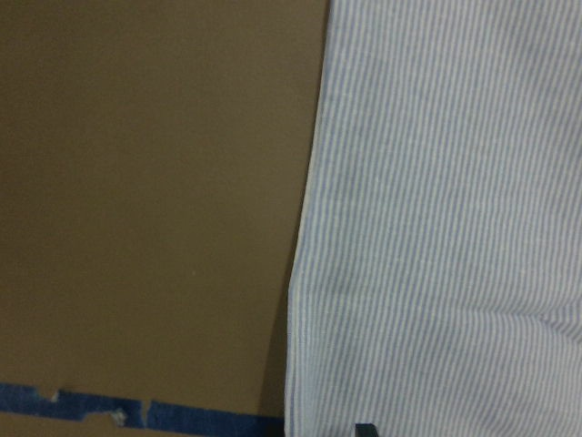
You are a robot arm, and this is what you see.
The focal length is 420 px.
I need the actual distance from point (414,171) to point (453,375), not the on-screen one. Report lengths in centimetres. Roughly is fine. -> 8 centimetres
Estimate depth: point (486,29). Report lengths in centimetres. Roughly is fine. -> 15 centimetres
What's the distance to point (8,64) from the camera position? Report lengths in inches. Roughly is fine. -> 5 inches
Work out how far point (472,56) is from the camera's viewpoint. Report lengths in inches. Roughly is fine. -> 6 inches
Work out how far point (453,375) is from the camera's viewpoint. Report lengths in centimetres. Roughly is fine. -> 16 centimetres
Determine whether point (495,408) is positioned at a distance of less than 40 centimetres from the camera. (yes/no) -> yes
